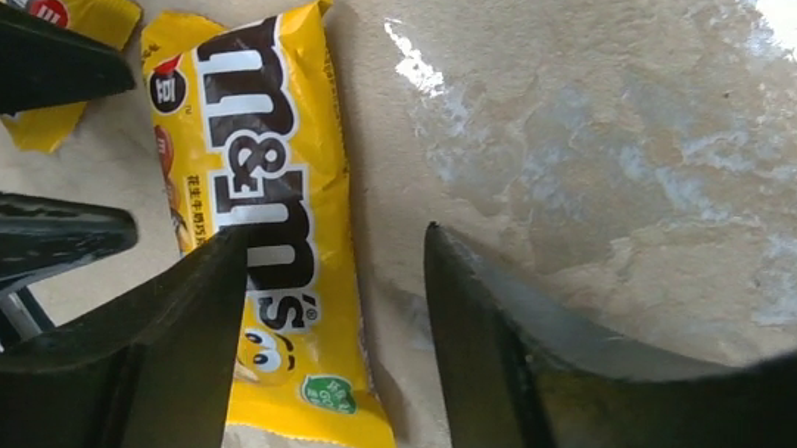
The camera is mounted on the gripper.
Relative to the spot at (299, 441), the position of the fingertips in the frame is higher.
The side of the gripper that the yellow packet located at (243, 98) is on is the left.
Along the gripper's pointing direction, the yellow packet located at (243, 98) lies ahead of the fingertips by 27 mm.
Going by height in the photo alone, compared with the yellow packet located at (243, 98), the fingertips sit lower.
